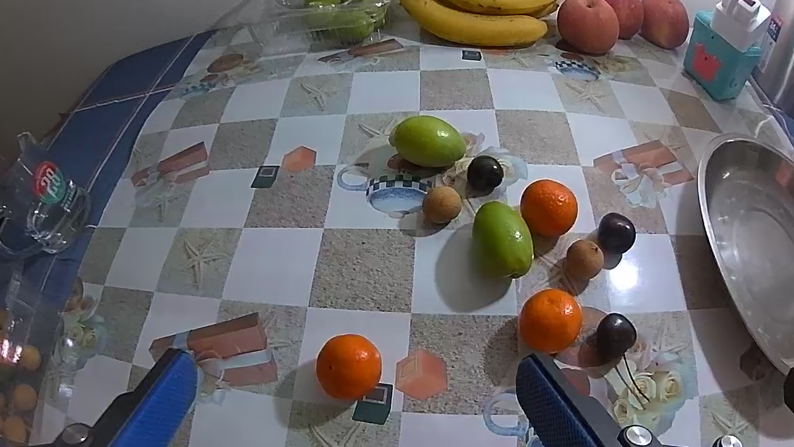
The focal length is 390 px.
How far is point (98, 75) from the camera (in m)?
0.604
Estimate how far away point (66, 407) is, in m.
0.233
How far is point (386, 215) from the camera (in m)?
0.275
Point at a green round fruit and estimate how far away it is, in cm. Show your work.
Pixel: (425, 140)
Opposite edges: (395, 127), (462, 156)
Size in the image = √((462 - 395)² + (156 - 127)²) = 73 px
Real size ≈ 5.4 cm
Depth = focal length · real size / size in the image = 390 · 5.4 / 73 = 28.8 cm
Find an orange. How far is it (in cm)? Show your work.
Pixel: (348, 367)
Opposite edges: (316, 366), (381, 366)
Size in the image = 381 - 316 = 65 px
Real size ≈ 3.5 cm
Depth = focal length · real size / size in the image = 390 · 3.5 / 65 = 21.0 cm
